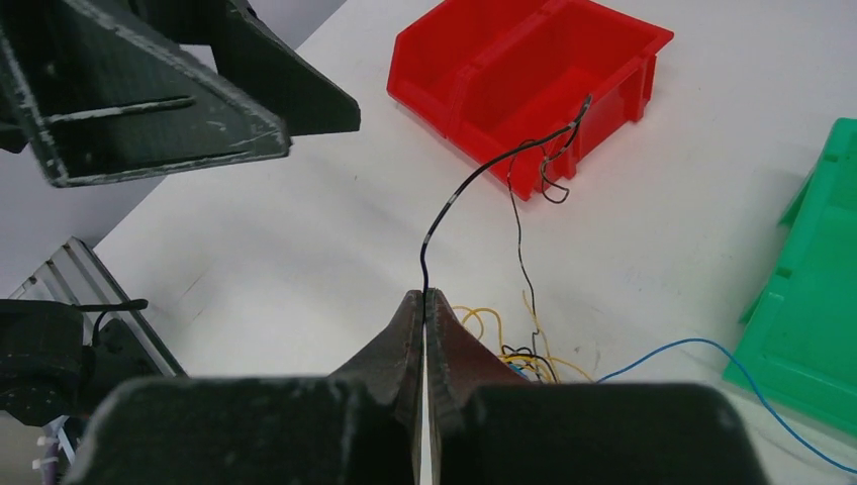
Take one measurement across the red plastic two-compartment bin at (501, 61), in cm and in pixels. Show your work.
Actual span ≈ 26.6 cm
Edge pixels: (401, 33), (639, 119)
Span in pixels = √((639 - 401)² + (119 - 33)²) = 253 px
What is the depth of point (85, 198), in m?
0.612
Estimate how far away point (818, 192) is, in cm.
26.5
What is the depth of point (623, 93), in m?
0.386
